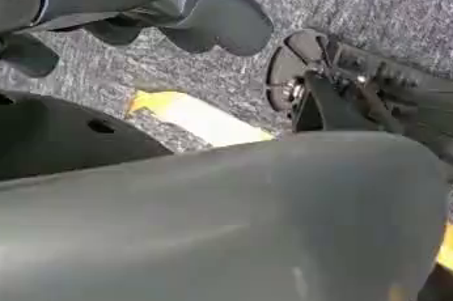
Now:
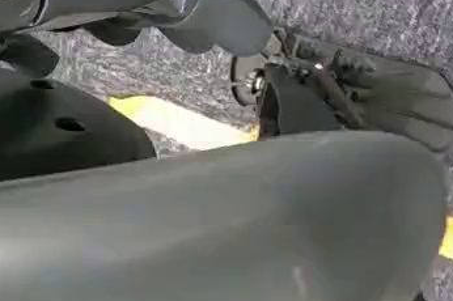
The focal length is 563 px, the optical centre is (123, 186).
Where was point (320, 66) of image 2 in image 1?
[362, 77]
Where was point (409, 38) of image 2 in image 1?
out of view
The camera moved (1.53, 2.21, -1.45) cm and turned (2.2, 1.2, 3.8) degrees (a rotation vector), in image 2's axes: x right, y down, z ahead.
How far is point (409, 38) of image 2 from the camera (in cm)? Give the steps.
In image 1: out of view, so can't triangulate
Estimated depth ≈ 54.2 cm
